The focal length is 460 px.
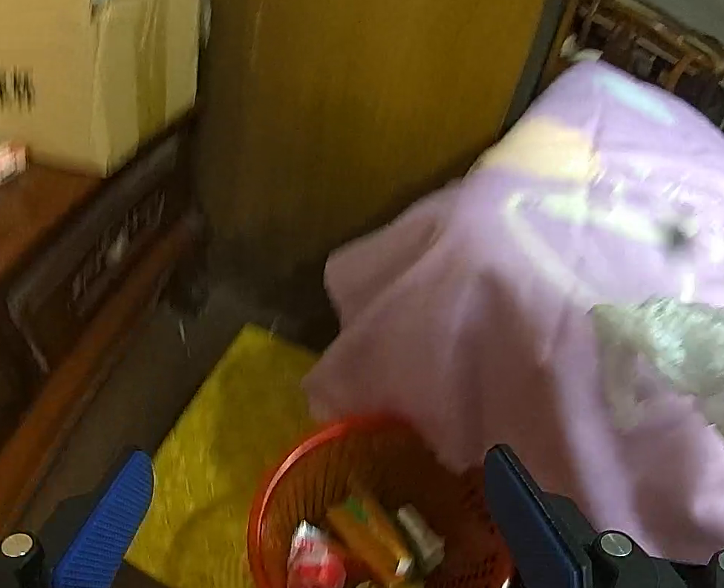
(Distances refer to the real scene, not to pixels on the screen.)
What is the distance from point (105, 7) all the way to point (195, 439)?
479 mm

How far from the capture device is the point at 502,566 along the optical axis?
30.1 centimetres

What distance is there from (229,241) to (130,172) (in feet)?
1.056

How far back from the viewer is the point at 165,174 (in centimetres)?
54.5

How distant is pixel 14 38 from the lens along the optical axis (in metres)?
0.297

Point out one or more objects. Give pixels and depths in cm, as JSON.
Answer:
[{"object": "yellow mat", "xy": [221, 453], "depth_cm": 49.9}]

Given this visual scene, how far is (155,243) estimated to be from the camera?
1.952ft

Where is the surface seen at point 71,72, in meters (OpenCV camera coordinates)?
(-0.260, -0.212, 0.323)

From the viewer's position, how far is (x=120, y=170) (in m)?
0.441

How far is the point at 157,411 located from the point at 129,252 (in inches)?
11.47

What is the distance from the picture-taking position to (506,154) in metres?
0.363

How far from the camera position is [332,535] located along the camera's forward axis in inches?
16.43

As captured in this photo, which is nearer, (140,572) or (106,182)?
(106,182)

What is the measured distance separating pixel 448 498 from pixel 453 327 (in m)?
0.194

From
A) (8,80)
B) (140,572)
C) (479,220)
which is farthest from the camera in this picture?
(140,572)

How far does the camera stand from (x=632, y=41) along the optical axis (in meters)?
1.017

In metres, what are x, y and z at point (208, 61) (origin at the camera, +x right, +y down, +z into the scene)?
(-0.205, -0.327, 0.552)

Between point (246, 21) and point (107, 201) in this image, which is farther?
point (246, 21)
